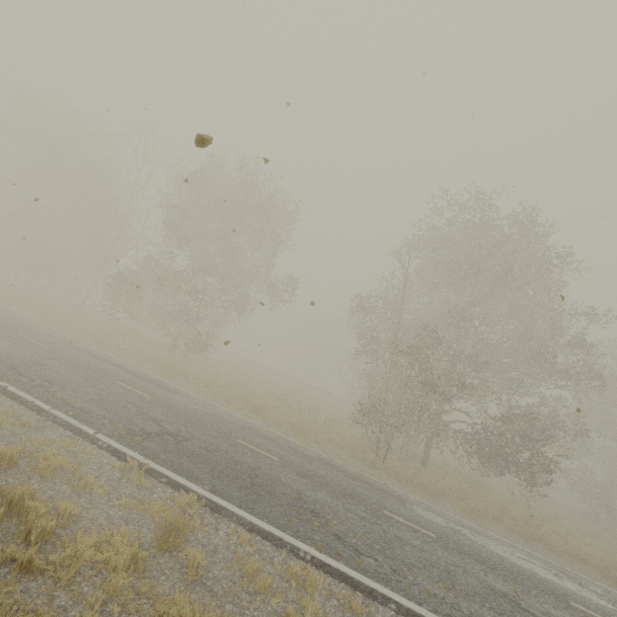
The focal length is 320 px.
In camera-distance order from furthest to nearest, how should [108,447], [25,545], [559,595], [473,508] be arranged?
1. [473,508]
2. [559,595]
3. [108,447]
4. [25,545]

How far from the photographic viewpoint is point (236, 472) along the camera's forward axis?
8081 millimetres

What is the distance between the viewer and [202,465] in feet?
25.5

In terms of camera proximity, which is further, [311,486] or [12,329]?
[12,329]

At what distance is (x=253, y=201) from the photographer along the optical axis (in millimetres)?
22513

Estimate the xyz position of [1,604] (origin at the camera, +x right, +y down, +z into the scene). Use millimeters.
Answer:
(-3280, 3168, 3351)

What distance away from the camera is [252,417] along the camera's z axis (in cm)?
1506

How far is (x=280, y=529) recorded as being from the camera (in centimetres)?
645

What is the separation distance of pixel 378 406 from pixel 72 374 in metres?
13.9

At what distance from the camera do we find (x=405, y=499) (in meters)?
11.5

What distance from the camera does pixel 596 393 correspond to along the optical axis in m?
16.3

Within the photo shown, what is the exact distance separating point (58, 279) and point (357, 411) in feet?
90.5

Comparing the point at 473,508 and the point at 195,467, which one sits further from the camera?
the point at 473,508

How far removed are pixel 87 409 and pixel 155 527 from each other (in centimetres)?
456

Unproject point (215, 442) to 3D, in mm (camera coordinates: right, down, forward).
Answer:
(-2773, 4022, 9418)

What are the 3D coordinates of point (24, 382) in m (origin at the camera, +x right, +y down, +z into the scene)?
(-7.65, 2.00, 8.44)

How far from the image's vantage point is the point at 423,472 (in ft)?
55.1

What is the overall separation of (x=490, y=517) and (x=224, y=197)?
79.5ft

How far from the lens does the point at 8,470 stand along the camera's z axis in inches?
207

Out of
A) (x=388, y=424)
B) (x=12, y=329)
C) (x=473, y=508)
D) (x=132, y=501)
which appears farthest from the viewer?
(x=388, y=424)

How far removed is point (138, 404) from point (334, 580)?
24.7 feet

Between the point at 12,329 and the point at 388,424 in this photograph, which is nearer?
the point at 12,329
